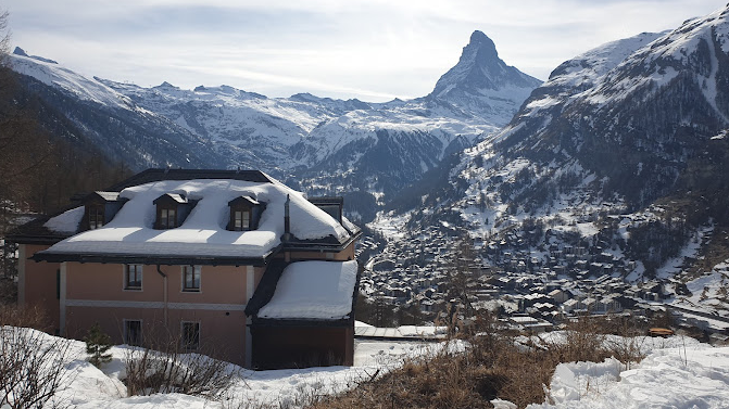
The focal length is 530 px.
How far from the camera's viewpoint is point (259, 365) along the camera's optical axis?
2135 centimetres

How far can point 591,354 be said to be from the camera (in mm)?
9889

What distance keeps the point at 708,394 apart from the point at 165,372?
350 inches

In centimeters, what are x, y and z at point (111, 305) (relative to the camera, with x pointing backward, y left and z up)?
(-2294, 1101, -439)

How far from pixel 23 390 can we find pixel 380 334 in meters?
21.2

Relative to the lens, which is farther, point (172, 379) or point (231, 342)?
point (231, 342)

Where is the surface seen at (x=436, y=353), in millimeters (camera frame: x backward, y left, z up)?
(-13385, -1820, -3778)

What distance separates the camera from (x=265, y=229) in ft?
82.5

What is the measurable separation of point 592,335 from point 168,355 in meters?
8.61

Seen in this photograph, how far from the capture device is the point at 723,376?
7.66 meters

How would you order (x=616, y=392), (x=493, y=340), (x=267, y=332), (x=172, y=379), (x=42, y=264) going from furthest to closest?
(x=42, y=264)
(x=267, y=332)
(x=493, y=340)
(x=172, y=379)
(x=616, y=392)

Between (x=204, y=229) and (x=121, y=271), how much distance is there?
3939 mm

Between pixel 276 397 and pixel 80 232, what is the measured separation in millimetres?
19469

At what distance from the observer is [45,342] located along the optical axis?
11.1 m

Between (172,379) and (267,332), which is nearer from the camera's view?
(172,379)

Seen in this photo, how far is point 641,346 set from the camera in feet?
36.5

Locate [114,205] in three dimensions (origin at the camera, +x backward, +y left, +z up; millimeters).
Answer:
(-26091, 12359, -54)

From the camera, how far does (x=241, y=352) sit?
21871 mm

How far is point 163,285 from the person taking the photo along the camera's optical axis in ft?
74.5

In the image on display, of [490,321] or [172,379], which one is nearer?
[172,379]

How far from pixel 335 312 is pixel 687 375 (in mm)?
14562

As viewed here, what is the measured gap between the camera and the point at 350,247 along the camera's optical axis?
31.3 meters

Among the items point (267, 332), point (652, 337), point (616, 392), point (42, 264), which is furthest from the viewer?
point (42, 264)
